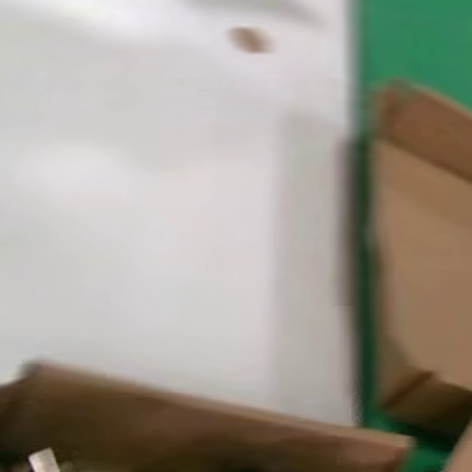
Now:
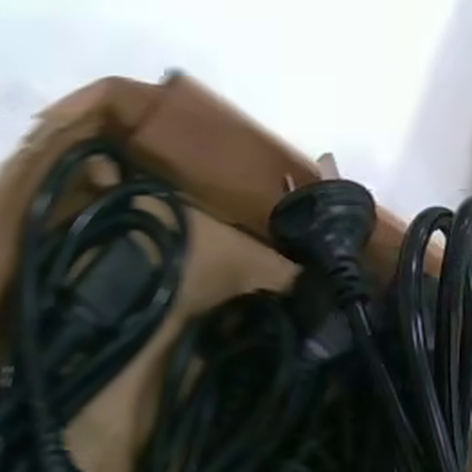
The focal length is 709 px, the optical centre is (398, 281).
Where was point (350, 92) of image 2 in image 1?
[206, 292]
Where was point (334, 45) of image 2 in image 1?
[177, 252]
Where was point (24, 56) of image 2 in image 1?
out of view
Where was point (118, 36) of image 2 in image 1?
out of view
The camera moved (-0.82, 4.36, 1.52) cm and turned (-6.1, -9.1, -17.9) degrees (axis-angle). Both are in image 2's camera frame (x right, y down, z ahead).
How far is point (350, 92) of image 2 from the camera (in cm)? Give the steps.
In image 1: (206, 292)
Lens distortion: small
Corrected for the turn = (206, 292) rotated by (6.1, 9.1, 17.9) degrees = (337, 177)
Disparity in y = 177 - 92 = 85 px
Pixels from centre = 177 - 281 = -104 px
Depth = (focal length * move down - pixels from centre * move ahead) / disparity = (709 * 4.36 - (-104) * 1.52) / 85 = (3091.24 - (-158.08)) / 85 = 3249.32 / 85 = 38.2 cm
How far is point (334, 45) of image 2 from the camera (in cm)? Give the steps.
In image 1: (177, 252)
Lens distortion: small
Corrected for the turn = (177, 252) rotated by (6.1, 9.1, 17.9) degrees = (322, 131)
Disparity in y = 131 - 45 = 86 px
Pixels from centre = 131 - 281 = -150 px
Depth = (focal length * move down - pixels from centre * move ahead) / disparity = (709 * 4.36 - (-150) * 1.52) / 86 = (3091.24 - (-228)) / 86 = 3319.24 / 86 = 38.6 cm
